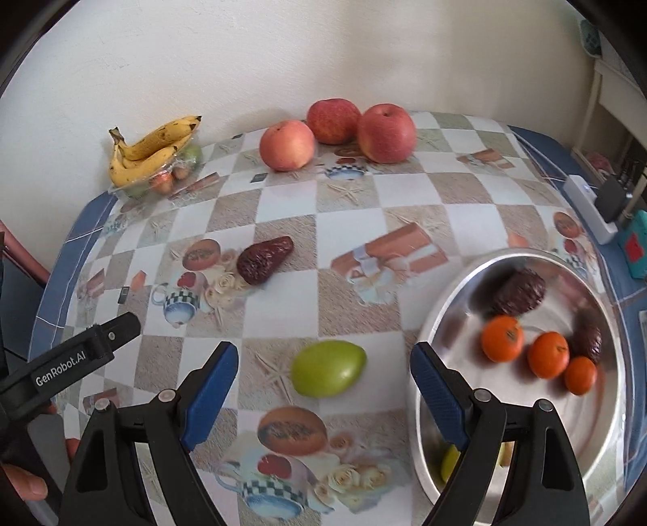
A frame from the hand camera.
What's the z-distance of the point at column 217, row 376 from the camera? roughly 88mm
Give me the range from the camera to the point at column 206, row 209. roughly 292mm
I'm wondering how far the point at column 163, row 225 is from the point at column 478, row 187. roughly 416mm
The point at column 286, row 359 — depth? roughly 190mm
